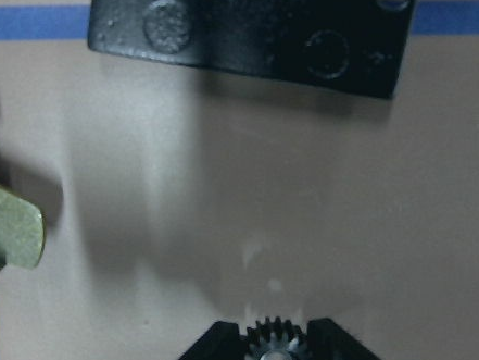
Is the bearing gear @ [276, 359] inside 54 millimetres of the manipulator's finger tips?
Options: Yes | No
Yes
